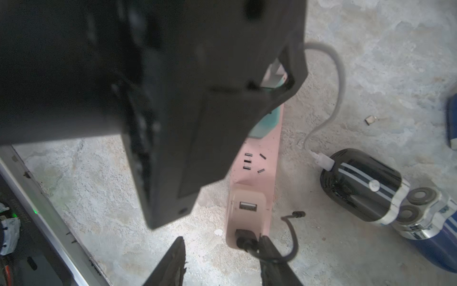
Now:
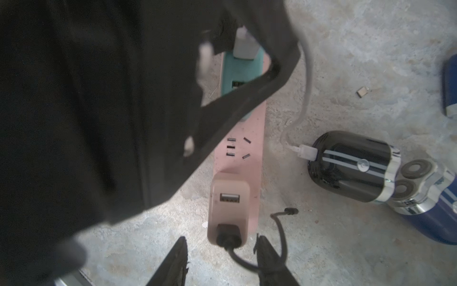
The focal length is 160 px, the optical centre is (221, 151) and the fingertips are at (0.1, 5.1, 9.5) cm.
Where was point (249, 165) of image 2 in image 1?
[263, 180]
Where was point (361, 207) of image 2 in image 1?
[367, 229]
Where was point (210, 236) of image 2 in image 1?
[229, 240]
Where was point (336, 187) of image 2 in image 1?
[346, 201]
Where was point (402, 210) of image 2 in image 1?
[408, 234]
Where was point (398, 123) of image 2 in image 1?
[404, 151]
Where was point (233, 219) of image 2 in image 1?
[250, 226]
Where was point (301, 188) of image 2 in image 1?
[310, 205]
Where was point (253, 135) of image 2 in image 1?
[269, 153]
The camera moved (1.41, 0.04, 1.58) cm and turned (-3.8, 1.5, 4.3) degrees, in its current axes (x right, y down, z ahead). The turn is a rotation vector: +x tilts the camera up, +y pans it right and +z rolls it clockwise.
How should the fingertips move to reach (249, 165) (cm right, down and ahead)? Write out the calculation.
Match in image 1: (263, 180)
Lens distortion: small
With the camera's turn undone = (263, 180) rotated by (3.8, -1.5, -4.3) degrees = (260, 166)
Shift in x = 260 − 249 = 11 px
Pixels from centre = 260 − 221 = 39 px
Depth = (focal length × move right − pixels from centre × move ahead) / shift = (160 × 1.41 − 39 × 1.58) / 11 = (225.6 − 61.62) / 11 = 163.98 / 11 = 14.9 cm
Right of the camera = (x − centre x) × depth / focal length = (249 − 221) × 14.9 / 160 = 2.6 cm
Down from the camera = (y − centre y) × depth / focal length = (165 − 151) × 14.9 / 160 = 1.3 cm
From the fingertips = (right, down, depth) − fingertips = (2.6, 1.3, 14.9) − (0.1, 5.1, 9.5) = (2.5, -3.8, 5.4) cm
Between the fingers? no
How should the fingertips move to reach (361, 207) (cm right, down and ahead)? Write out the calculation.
Match in image 1: (367, 229)
Lens distortion: small
With the camera's turn undone = (367, 229) rotated by (3.8, -1.5, -4.3) degrees = (361, 204)
Shift in y = 204 − 207 = -3 px, too small to triangulate
Depth ≈ 17.1 cm
Right of the camera ≈ 15.0 cm
Down from the camera ≈ 5.6 cm
From the fingertips = (right, down, depth) − fingertips = (15.0, 5.6, 17.1) − (0.1, 5.1, 9.5) = (14.9, 0.5, 7.6) cm
Between the fingers? no
